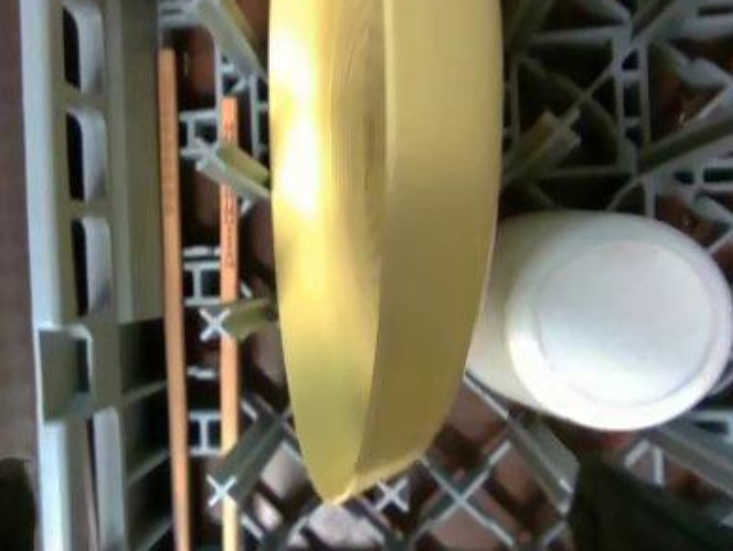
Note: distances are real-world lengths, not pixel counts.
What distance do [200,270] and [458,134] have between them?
200mm

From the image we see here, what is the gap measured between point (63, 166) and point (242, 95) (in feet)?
0.33

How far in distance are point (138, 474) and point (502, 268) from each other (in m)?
0.16

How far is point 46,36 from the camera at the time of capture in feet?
0.62

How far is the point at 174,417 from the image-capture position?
10.47 inches

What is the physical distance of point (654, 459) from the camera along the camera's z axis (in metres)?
0.26

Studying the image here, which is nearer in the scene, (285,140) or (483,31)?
(483,31)

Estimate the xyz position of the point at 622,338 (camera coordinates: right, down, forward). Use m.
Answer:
(0.066, 0.016, 0.167)

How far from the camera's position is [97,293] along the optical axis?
0.22 metres

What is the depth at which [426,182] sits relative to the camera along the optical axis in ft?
0.29

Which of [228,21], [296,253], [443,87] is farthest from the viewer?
[296,253]

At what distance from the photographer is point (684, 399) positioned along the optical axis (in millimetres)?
168

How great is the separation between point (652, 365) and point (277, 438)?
0.494 feet

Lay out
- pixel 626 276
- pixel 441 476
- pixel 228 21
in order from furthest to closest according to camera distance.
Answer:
1. pixel 441 476
2. pixel 228 21
3. pixel 626 276

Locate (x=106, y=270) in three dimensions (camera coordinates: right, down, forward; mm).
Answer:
(-98, -2, 221)

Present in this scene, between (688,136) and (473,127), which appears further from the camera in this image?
(688,136)

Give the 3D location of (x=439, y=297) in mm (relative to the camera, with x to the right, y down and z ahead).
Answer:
(11, 3, 97)

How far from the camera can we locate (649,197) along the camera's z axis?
26.4 centimetres

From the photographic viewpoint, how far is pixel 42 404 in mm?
185

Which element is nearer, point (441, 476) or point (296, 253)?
point (296, 253)

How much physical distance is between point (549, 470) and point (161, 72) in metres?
0.22

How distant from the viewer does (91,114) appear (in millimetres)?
218

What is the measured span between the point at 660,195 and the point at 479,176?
0.666 feet
